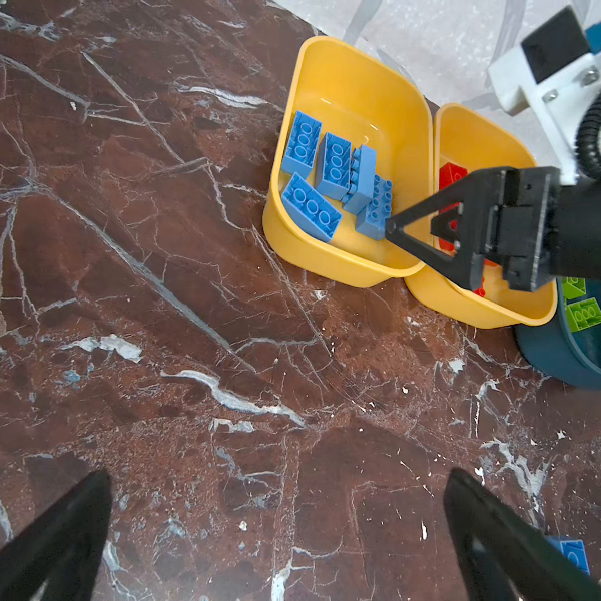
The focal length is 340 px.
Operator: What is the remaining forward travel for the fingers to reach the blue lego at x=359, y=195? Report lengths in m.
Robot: 0.297
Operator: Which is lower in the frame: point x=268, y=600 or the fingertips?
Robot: point x=268, y=600
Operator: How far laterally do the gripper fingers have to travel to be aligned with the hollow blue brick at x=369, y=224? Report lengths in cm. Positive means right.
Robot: 10.3
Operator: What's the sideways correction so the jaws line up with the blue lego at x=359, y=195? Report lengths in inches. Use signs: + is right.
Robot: 3.6
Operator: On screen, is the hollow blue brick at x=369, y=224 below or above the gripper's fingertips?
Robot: above
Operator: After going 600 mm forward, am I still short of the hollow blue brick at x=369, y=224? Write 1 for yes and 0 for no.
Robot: 0
